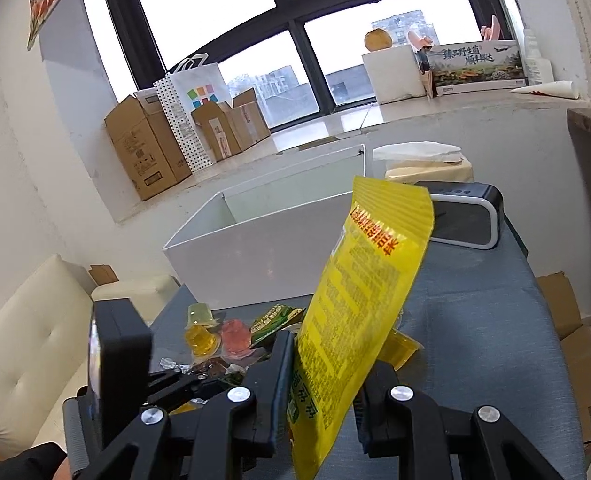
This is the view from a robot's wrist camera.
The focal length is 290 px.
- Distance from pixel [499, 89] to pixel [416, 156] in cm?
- 58.2 centimeters.
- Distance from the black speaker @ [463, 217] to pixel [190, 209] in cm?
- 69.7 centimeters.
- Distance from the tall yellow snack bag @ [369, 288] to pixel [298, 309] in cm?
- 21.9 centimeters.
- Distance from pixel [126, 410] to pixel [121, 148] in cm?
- 110.5 centimeters.
